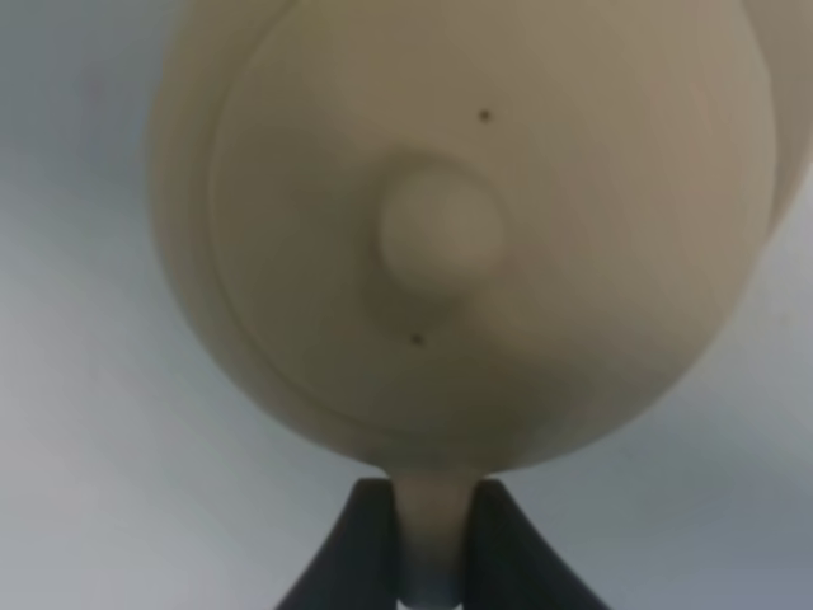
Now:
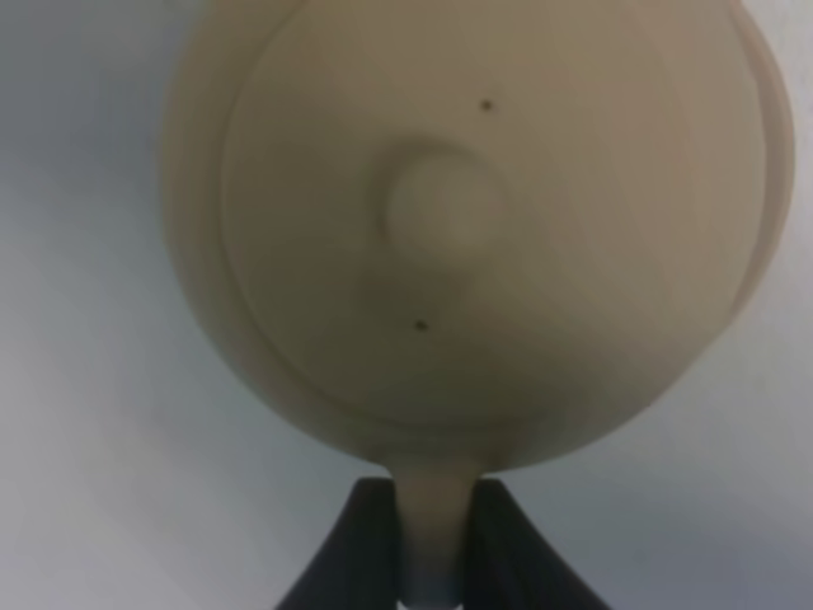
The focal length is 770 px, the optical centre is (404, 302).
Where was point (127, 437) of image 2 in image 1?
[103, 406]
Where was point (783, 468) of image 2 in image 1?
[808, 411]
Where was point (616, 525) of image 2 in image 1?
[628, 476]
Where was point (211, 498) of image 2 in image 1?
[197, 465]
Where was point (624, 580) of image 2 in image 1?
[637, 531]
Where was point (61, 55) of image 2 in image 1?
out of view
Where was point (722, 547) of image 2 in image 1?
[741, 494]
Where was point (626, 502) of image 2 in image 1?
[638, 452]
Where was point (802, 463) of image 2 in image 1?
out of view
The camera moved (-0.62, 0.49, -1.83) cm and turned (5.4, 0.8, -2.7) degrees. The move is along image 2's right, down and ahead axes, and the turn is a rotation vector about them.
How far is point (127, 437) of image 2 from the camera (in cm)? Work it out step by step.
Same point in image 1: (103, 406)
Lens distortion: small
With the camera's turn undone = (103, 406) rotated by (-5.4, -0.8, 2.7) degrees = (79, 467)
Parallax in x = 79 - 127 = -48 px
Pixels from centre = 79 - 404 = -325 px
Depth = (focal length · move right - pixels from centre · move ahead) / parallax = (770 · (-0.62) - (-325) · (-1.83)) / (-48) = (-477.4 - 594.75) / (-48) = -1072.15 / (-48) = 22.3 cm
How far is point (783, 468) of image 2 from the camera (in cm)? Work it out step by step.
Same point in image 1: (808, 411)
Lens distortion: small
With the camera's turn undone = (808, 411) rotated by (-5.4, -0.8, 2.7) degrees = (795, 504)
Parallax in y = 504 - 468 = 36 px
Pixels from centre = 504 - 302 = 202 px
Depth = (focal length · move down - pixels from centre · move ahead) / parallax = (770 · 0.49 - 202 · (-1.83)) / 36 = (377.3 - (-369.66)) / 36 = 746.96 / 36 = 20.7 cm
